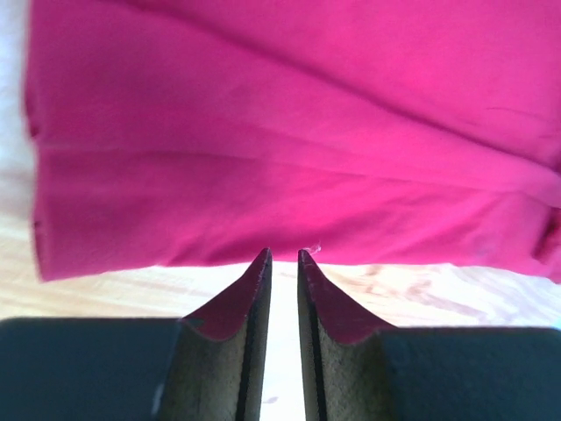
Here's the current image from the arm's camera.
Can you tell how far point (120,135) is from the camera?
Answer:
In this image, the depth of point (120,135) is roughly 11.9 cm.
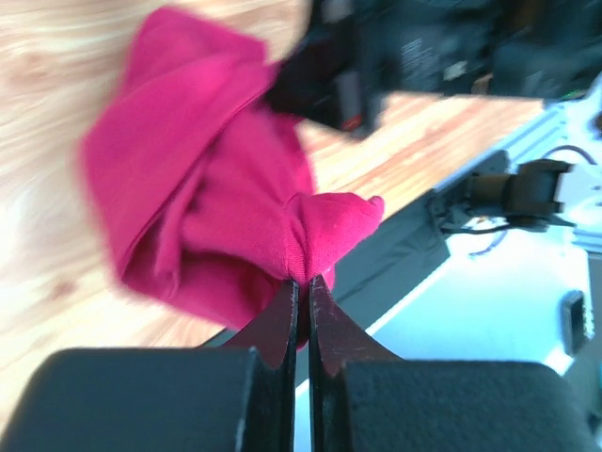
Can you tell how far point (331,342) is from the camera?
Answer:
In this image, the depth of point (331,342) is roughly 7.9 cm.
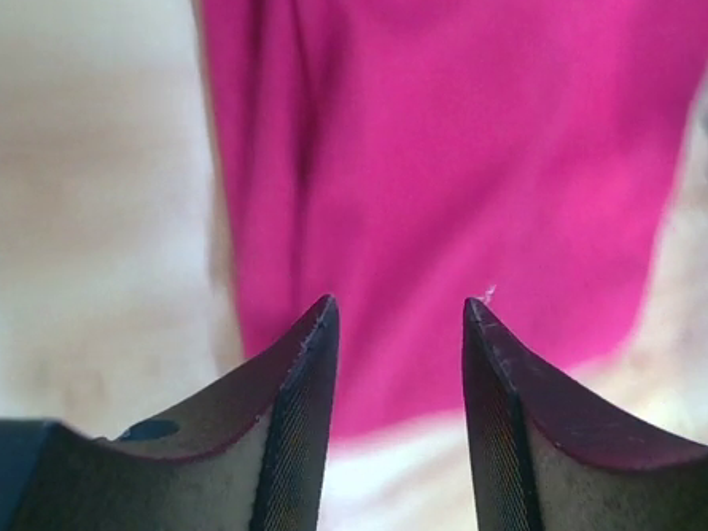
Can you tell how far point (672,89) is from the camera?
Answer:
In this image, the depth of point (672,89) is roughly 27.2 cm.
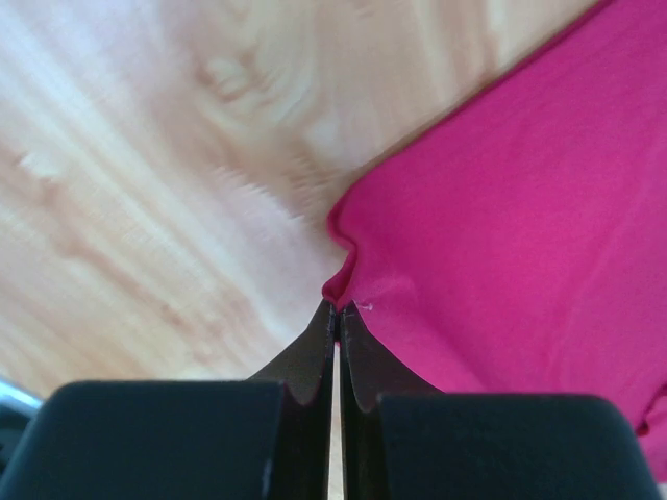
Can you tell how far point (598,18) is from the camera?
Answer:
In this image, the depth of point (598,18) is roughly 15.9 cm.
